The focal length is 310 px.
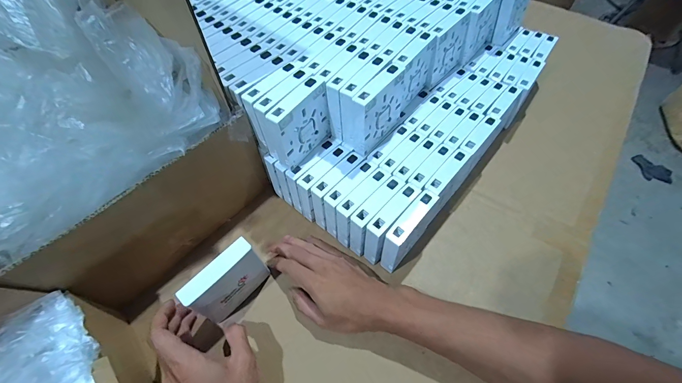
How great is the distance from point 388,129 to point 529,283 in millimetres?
272

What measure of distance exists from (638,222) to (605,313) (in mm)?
461

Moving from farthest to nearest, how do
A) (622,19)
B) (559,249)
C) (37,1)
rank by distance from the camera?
1. (622,19)
2. (559,249)
3. (37,1)

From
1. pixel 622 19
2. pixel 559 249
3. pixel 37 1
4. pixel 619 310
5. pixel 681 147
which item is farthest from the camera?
pixel 622 19

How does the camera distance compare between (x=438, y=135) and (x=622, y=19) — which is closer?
(x=438, y=135)

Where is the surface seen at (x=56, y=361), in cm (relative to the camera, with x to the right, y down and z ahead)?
(-24.6, 14.7, 26.5)

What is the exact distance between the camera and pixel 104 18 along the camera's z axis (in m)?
0.307

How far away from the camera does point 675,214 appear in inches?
48.35

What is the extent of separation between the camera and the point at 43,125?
27.8 cm

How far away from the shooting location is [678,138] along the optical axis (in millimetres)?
1453

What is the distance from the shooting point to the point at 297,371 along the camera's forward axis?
34.7cm

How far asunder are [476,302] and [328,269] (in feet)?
0.628

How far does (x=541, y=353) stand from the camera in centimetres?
28.1

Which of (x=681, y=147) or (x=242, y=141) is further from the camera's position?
(x=681, y=147)

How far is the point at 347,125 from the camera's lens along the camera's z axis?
0.399 metres

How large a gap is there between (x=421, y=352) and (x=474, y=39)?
1.529 feet

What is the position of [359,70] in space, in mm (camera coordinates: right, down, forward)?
(23, -149, 379)

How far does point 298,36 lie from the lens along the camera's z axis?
424mm

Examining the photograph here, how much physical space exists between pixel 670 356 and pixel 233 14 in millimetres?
1520

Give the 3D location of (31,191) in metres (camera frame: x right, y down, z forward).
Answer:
(-0.274, 0.000, 0.272)

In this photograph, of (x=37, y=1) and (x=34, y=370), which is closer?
(x=34, y=370)

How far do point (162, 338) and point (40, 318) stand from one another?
0.356ft

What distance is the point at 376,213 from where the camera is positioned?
1.186ft
